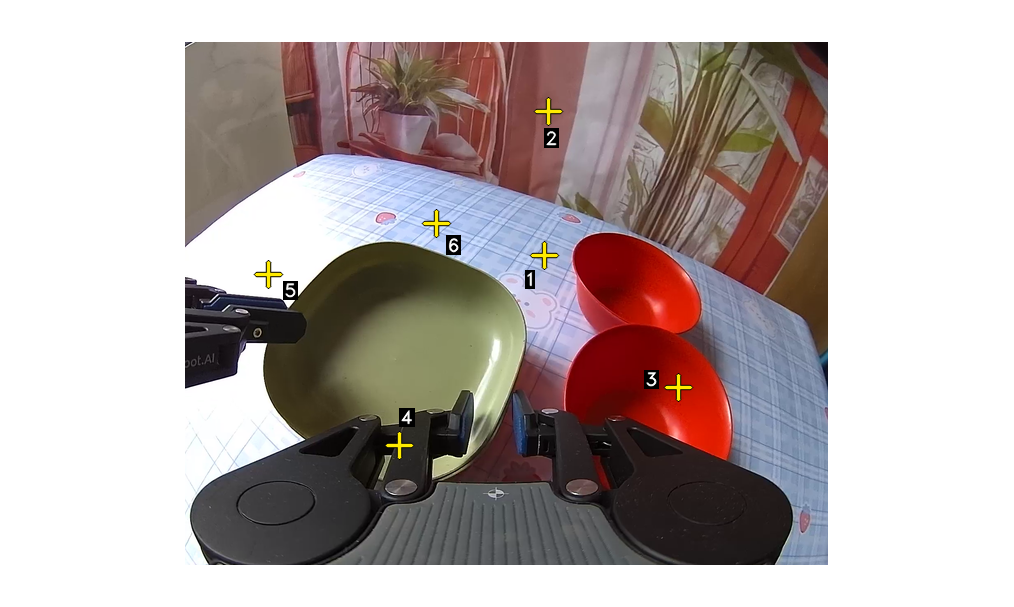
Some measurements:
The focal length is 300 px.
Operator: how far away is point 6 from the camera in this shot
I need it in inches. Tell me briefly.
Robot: About 13.1 inches from the camera.
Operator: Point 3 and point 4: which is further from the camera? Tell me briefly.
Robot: Looks like point 3.
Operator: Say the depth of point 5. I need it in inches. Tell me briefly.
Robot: Somewhere near 10.0 inches.
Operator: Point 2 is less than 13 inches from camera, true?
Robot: Nope.
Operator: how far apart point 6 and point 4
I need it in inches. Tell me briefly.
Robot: Looks like 11.7 inches.
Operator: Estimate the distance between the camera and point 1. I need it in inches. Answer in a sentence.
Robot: Point 1 sits about 12.4 inches away.
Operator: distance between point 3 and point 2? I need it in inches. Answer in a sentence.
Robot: It's about 16.5 inches.
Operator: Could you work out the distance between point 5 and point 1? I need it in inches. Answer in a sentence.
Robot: I'd say 11.7 inches.
